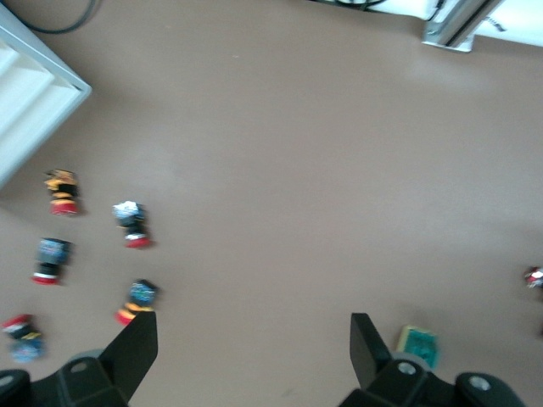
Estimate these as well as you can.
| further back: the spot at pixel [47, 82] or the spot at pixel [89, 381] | The spot at pixel [47, 82] |
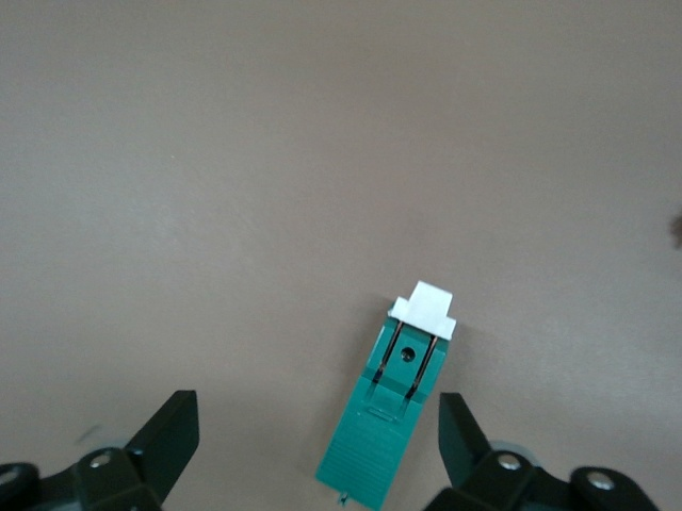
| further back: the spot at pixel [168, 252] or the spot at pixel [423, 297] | The spot at pixel [168, 252] |
